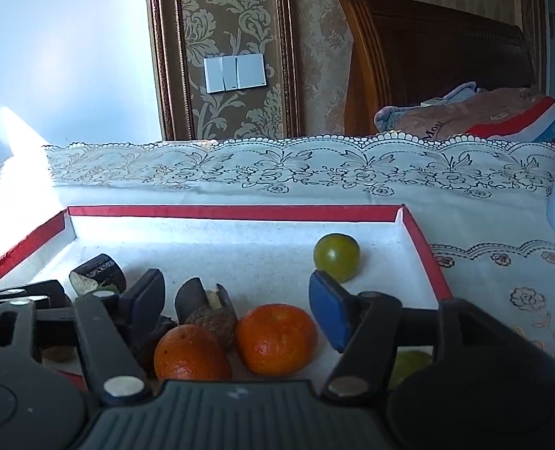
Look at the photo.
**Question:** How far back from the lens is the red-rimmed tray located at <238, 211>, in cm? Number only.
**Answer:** 32.2

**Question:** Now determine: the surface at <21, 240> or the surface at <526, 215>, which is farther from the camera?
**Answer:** surface at <526, 215>

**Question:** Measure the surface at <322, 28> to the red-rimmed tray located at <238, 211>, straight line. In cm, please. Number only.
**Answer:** 99.2

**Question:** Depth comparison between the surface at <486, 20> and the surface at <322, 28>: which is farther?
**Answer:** surface at <486, 20>

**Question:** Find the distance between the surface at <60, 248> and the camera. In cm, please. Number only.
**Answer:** 31.8

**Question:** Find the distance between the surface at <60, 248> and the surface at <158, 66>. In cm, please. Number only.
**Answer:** 61.9

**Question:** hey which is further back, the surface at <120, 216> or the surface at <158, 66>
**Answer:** surface at <158, 66>

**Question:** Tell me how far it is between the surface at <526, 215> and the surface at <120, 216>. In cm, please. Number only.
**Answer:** 40.8

